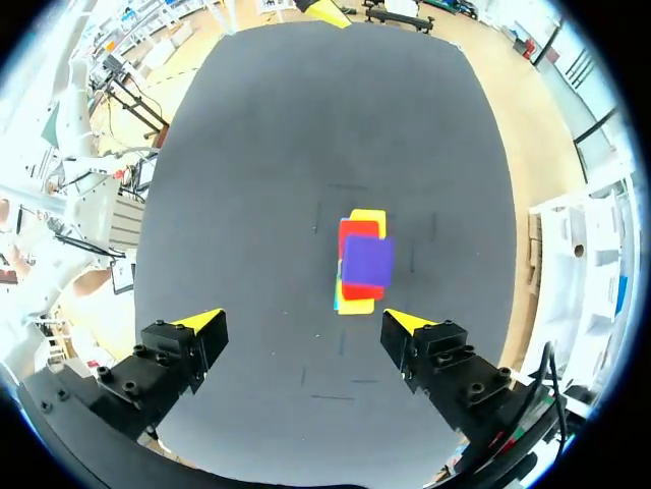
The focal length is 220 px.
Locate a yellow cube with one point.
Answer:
(368, 216)

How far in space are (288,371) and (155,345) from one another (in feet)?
0.812

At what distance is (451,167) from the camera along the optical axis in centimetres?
26.8

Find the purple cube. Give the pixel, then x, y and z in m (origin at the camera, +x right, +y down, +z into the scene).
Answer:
(366,259), at (0.038, 0.015, 0.145)

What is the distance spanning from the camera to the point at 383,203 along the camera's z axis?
0.900 ft

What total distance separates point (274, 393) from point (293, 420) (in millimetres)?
61

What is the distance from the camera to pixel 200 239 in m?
0.298

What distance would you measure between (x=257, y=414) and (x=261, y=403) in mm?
28

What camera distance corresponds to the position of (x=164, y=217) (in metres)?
0.313

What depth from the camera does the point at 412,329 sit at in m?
0.075

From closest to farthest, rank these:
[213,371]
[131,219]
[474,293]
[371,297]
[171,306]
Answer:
1. [371,297]
2. [474,293]
3. [213,371]
4. [171,306]
5. [131,219]

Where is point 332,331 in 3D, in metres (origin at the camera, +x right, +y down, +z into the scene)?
(0.026, 0.122, 0.260)

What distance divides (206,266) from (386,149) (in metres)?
0.315

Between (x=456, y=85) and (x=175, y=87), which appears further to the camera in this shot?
(x=175, y=87)

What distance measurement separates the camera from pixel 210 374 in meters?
0.270

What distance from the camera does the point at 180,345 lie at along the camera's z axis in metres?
0.062

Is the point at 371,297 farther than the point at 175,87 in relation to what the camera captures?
No

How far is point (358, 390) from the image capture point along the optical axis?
24.3 cm

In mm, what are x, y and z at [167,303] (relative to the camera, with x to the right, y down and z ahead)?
(-245, 111, 293)
